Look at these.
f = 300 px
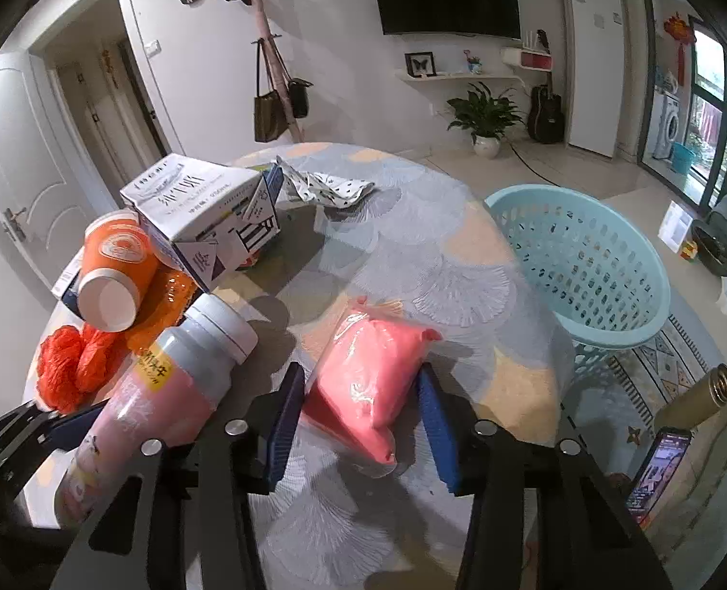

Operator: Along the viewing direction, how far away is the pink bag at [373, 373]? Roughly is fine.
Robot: Its depth is about 106 mm.
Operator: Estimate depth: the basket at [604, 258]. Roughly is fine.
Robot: I'd estimate 334 mm.
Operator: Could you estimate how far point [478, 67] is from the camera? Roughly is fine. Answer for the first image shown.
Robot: I'd say 1438 mm.
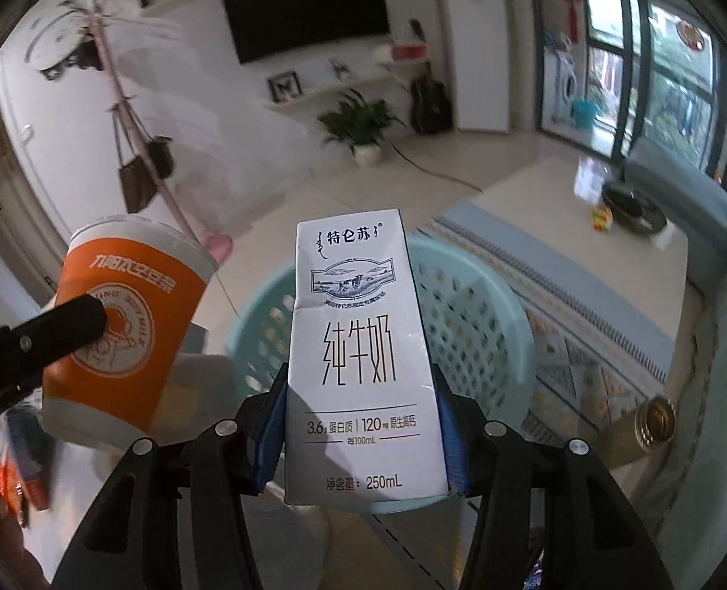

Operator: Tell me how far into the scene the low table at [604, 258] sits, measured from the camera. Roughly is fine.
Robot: 561 mm or so.
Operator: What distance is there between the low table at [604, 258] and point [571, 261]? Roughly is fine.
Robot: approx 118 mm
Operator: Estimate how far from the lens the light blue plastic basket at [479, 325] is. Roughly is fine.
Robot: Looks like 285 mm.
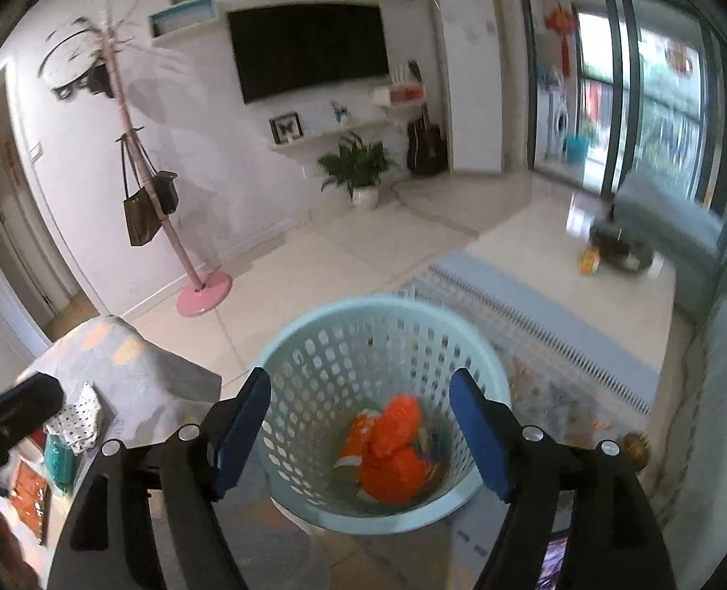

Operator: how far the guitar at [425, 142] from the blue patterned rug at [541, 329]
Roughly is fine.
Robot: It comes to 2069 mm.
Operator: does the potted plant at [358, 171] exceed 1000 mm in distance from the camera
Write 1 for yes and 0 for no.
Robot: 1
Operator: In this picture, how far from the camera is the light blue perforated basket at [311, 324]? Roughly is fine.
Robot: Close to 352 mm.
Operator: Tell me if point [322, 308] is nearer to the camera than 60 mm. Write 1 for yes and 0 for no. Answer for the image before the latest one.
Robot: 0
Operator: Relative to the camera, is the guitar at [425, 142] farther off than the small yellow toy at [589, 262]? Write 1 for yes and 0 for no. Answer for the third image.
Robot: 1
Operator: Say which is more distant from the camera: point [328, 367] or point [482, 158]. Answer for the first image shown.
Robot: Point [482, 158], by depth.
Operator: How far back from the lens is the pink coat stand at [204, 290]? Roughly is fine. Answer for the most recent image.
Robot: Around 1520 mm.
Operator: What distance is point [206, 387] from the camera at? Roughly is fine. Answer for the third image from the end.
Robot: Estimated at 116 mm.
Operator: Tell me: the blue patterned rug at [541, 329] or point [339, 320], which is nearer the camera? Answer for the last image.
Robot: Point [339, 320], by the look of it.
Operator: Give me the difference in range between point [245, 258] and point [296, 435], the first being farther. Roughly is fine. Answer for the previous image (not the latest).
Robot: 1327 mm behind.
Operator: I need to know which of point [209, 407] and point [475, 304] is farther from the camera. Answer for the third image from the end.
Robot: I think point [475, 304].
